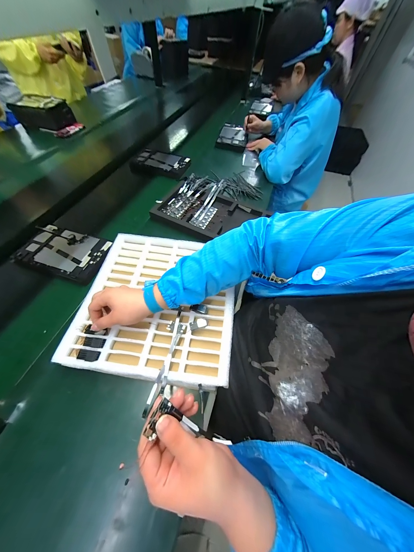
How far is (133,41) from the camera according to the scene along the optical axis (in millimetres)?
1520

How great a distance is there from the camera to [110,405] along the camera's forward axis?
368 millimetres

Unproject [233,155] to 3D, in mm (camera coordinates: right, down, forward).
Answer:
(147, -668, 1008)

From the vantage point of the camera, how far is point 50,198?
952 millimetres

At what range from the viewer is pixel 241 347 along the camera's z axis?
0.355 meters

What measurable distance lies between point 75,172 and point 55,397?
1.471 metres

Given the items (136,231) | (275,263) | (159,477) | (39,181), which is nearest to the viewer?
(159,477)

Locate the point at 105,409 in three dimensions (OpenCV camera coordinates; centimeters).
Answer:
(-20.4, 26.7, 36.5)

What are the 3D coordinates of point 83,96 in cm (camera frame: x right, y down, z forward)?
(-88.5, -128.6, 130.4)

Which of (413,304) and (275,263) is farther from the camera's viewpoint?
(275,263)

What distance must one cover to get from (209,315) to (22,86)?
1.794 m

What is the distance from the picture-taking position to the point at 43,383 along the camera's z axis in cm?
36.9

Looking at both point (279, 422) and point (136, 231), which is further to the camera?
point (136, 231)

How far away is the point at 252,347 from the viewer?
334mm

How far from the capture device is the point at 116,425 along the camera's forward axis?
0.351 meters

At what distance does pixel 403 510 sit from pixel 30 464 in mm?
505

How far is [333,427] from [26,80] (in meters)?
1.982

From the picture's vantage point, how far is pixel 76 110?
134.8 cm

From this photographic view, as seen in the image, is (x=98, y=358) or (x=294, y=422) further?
(x=98, y=358)

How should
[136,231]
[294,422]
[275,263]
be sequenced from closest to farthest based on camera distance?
[294,422] < [275,263] < [136,231]

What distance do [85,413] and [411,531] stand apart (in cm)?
45.7

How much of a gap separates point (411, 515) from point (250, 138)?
1.359 metres

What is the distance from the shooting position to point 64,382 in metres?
0.377
